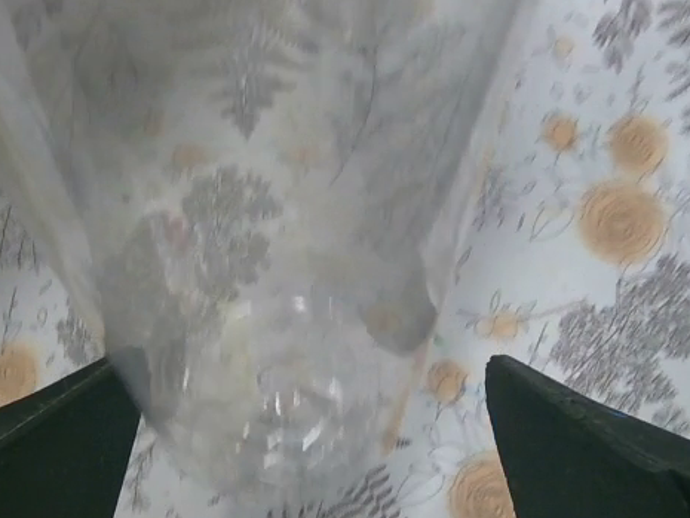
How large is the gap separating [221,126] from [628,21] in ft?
0.720

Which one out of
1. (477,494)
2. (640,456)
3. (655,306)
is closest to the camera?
(640,456)

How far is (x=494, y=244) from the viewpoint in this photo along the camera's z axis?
0.289m

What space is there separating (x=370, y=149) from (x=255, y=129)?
0.056 metres

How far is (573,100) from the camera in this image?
307mm

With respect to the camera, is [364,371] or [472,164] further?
[472,164]

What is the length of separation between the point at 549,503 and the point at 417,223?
0.603 feet

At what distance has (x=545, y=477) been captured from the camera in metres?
0.111

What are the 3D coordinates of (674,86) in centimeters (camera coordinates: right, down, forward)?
(16.8, -8.8, 30.8)

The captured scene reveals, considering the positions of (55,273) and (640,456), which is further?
(55,273)

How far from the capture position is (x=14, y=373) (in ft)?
0.901

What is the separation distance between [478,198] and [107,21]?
0.202 meters

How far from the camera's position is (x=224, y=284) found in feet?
0.871

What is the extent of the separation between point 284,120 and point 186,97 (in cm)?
5.0

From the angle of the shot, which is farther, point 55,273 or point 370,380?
point 55,273

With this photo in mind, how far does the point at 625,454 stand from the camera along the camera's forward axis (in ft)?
0.277

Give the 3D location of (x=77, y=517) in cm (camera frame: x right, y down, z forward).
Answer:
(-5.2, 5.0, 10.8)

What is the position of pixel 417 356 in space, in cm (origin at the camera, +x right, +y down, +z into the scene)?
(3.4, 4.6, 27.5)

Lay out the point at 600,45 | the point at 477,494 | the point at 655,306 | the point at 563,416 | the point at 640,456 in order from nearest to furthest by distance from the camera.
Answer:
the point at 640,456 < the point at 563,416 < the point at 477,494 < the point at 655,306 < the point at 600,45

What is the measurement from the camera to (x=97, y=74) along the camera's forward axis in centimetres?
28.4

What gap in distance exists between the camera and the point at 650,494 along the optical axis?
0.257ft

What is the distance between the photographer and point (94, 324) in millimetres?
278
